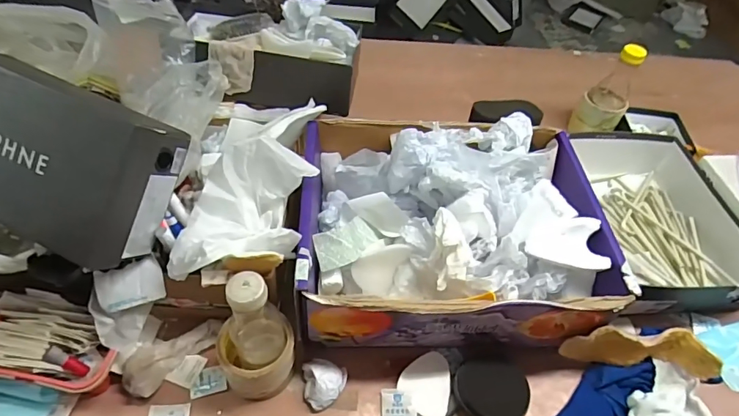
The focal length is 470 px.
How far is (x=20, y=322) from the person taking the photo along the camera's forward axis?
0.57 m

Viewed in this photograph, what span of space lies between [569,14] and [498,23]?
0.60 metres

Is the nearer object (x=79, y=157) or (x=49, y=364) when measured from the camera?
(x=79, y=157)

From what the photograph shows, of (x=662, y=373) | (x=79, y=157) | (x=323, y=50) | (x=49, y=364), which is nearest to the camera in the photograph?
(x=79, y=157)

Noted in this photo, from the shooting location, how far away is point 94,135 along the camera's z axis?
0.47m

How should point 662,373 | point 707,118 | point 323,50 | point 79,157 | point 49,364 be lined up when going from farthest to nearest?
point 707,118 > point 323,50 > point 662,373 > point 49,364 > point 79,157

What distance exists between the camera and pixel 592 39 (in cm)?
249.4

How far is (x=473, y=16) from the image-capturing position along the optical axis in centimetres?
229.3

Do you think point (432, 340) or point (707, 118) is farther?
point (707, 118)

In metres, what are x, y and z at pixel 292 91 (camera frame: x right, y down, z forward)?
(-0.126, -0.190, 0.771)

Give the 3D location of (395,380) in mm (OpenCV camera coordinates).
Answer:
(34, 222, 610)

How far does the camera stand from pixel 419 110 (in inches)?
40.18

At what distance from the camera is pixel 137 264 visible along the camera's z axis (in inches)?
22.58

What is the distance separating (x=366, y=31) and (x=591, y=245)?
191.6 cm

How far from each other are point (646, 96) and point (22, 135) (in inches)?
47.24

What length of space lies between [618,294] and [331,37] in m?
0.56

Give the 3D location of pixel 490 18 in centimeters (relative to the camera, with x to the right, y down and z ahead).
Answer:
(57.9, -90.9, 227.2)

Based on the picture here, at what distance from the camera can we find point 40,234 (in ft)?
1.64

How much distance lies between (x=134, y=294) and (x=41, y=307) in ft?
0.40

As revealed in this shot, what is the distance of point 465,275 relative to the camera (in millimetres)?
605

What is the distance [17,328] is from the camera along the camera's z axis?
0.57 m

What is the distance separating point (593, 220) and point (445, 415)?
0.32 meters

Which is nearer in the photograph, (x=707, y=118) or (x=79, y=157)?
(x=79, y=157)
